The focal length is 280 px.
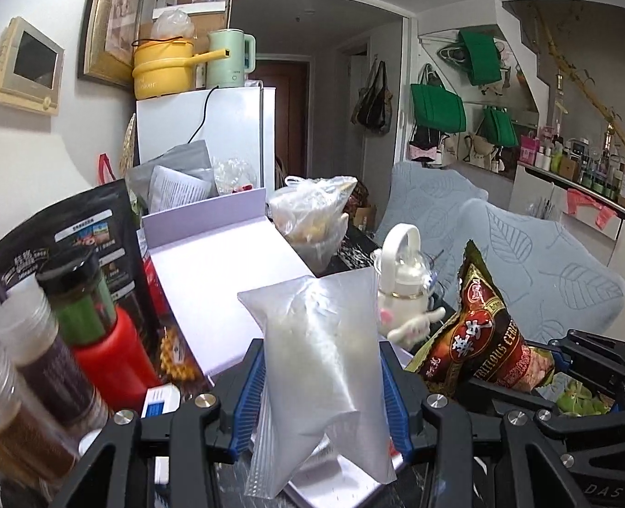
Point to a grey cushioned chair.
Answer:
(526, 261)

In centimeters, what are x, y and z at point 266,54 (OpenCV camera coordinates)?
(-61.5, -263.5, 299.8)

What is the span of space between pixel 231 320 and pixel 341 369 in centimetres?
29.1

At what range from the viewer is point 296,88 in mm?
3406

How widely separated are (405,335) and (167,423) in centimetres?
33.0

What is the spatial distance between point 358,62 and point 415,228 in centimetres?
293.0

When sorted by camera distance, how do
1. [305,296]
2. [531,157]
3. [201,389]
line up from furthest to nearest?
[531,157] → [201,389] → [305,296]

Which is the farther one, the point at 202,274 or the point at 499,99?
the point at 499,99

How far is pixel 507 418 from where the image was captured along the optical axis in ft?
0.191

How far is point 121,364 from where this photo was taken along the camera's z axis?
0.218 metres

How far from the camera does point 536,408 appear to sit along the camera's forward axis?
0.080 metres

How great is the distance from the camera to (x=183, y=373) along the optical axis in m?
0.326

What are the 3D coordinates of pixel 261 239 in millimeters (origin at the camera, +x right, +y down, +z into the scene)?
(-86, -25, 469)

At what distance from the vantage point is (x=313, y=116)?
356.0cm

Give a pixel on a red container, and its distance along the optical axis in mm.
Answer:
(111,361), 206 mm

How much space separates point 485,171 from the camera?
6.511 feet

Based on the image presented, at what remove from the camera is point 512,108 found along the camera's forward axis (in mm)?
1808

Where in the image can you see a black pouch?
[75, 237]

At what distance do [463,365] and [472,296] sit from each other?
0.105 ft

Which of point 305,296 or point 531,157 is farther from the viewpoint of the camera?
point 531,157

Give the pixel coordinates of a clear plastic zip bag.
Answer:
(319, 366)
